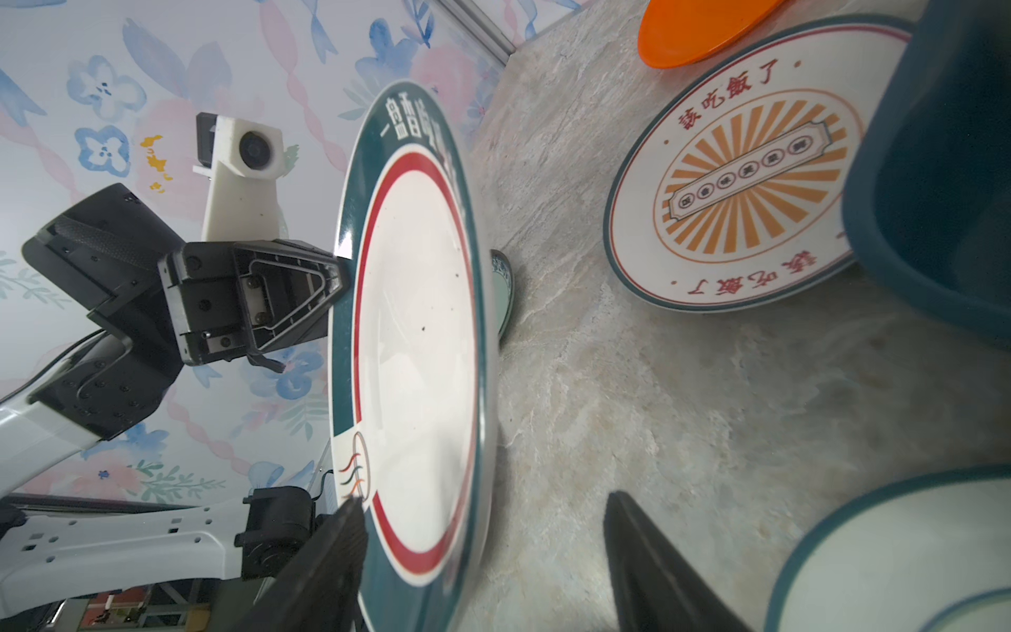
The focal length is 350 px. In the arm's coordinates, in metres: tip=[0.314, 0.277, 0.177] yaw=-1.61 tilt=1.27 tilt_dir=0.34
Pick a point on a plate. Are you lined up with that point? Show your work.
Plate: at (724, 233)
Spot straight below the gripper: (735, 555)
Error right in the picture ≈ 0.060 m, ignoring height (the point only appears left of the landing spot because of the viewpoint)
Error up in the picture ≈ 0.166 m
Picture right, in the arm's axes = (cos(yaw), sin(yaw)) = (cos(-1.61), sin(-1.61)) = (-0.039, -0.999)
Picture up, in the arm's axes = (-sin(yaw), cos(yaw)) = (0.999, -0.039)
Move = error right · picture right + error up · picture up = 0.060 · (-0.039, -0.999) + 0.166 · (0.999, -0.039) = (0.163, -0.066) m
Goal = tip + move = (0.314, 0.277) + (0.163, -0.066) = (0.477, 0.211) m
Distance to move = √(0.163² + (-0.066)²) = 0.176 m
Lined up (within 0.02 m)? 0.176 ≥ 0.02, so no
